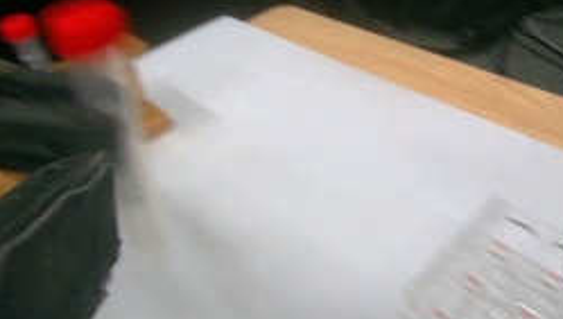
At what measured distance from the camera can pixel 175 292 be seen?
0.31 meters

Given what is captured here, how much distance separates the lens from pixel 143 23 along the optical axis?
126.1cm

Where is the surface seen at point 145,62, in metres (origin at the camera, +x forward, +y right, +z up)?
(0.555, -0.152, 0.110)

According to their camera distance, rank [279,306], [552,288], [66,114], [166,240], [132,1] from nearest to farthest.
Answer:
[66,114], [552,288], [279,306], [166,240], [132,1]

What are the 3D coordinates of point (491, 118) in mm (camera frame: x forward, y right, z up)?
(434, 189, 37)

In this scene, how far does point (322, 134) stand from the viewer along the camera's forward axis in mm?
416

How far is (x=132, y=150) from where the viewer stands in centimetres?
17.1

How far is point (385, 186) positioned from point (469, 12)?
1346 mm

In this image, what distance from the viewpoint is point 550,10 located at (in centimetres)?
180.2

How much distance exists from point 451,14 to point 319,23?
1.05 metres

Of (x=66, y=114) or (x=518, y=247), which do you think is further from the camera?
(x=518, y=247)

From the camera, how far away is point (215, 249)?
1.106ft

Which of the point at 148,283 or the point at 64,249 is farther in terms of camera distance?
the point at 148,283

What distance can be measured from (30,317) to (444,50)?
5.575ft

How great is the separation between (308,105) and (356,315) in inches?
8.56

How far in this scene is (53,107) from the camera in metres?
0.16

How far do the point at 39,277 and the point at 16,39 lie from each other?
32.8 cm

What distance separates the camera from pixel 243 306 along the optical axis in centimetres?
30.1

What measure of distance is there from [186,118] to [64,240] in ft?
1.29

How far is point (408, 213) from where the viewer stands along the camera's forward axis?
33.9cm

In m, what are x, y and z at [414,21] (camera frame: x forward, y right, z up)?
(1.562, 0.432, 0.447)

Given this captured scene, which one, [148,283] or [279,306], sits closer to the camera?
[279,306]

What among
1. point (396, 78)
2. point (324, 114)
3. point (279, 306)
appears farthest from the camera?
point (396, 78)
